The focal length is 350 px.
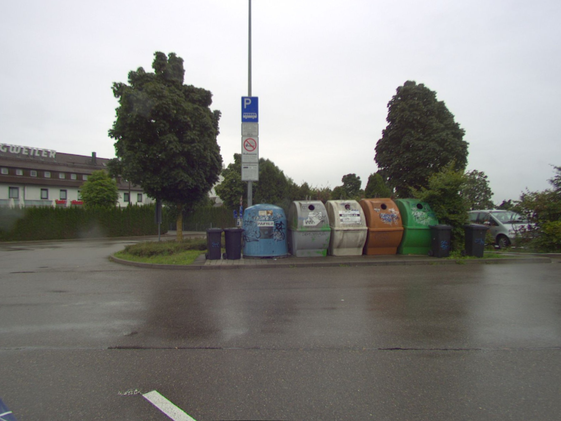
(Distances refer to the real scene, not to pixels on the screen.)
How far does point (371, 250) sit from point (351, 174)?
115 feet

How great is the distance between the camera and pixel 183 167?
1224 cm

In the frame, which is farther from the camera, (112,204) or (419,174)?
(112,204)

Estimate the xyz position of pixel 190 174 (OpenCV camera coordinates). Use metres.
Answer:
(-3.28, -1.27, 12.48)

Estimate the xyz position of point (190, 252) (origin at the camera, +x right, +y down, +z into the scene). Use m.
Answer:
(-3.15, 1.43, 11.96)

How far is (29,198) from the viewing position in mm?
47242

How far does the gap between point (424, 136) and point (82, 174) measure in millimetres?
53985

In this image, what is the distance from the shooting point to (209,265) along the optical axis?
9.38 m

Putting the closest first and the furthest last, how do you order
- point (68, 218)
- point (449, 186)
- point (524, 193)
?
1. point (449, 186)
2. point (524, 193)
3. point (68, 218)

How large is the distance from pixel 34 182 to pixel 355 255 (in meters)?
52.8

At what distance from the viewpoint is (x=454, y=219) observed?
428 inches

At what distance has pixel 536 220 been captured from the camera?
530 inches

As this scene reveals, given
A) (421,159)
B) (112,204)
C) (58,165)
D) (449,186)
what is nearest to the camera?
(449,186)

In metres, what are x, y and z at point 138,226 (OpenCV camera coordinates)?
(-14.17, 1.50, 33.90)

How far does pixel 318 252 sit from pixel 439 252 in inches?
133

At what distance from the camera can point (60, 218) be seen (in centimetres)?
3009

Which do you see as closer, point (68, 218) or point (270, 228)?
point (270, 228)

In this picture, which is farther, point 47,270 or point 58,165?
point 58,165

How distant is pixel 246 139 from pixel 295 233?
373 centimetres

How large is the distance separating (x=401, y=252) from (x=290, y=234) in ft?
11.3

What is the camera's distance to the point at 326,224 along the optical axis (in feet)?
33.9

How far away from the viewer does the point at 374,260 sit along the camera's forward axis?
10.1m

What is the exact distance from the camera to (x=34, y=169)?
158ft
